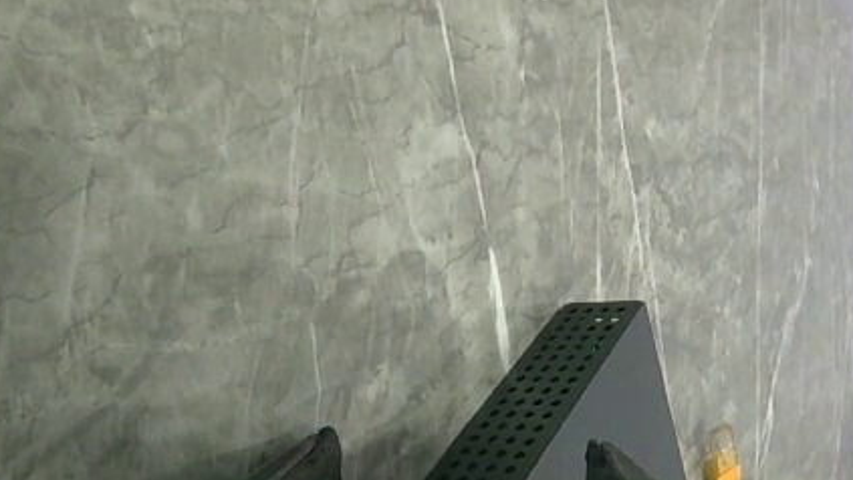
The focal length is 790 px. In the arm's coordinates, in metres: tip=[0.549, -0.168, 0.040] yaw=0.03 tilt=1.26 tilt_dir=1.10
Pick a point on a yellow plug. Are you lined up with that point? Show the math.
Yellow plug: pixel (724, 460)
Going straight down, the gripper lands at: (359, 451)
Error right in the picture ≈ 0.241 m
Error up in the picture ≈ -0.004 m
Picture right, in the arm's axes = (cos(yaw), sin(yaw)) = (cos(0.03), sin(0.03)) = (1.000, 0.030)
Picture up, in the arm's axes = (-sin(yaw), cos(yaw)) = (-0.030, 1.000)
Move = error right × picture right + error up × picture up = 0.241 × (1.000, 0.030) + (-0.004) × (-0.030, 1.000) = (0.241, 0.003) m
Goal = tip + move = (0.549, -0.168) + (0.241, 0.003) = (0.790, -0.165) m
Length of the move = √(0.241² + 0.003²) = 0.241 m
Lined up (within 0.02 m)? 0.241 ≥ 0.02, so no
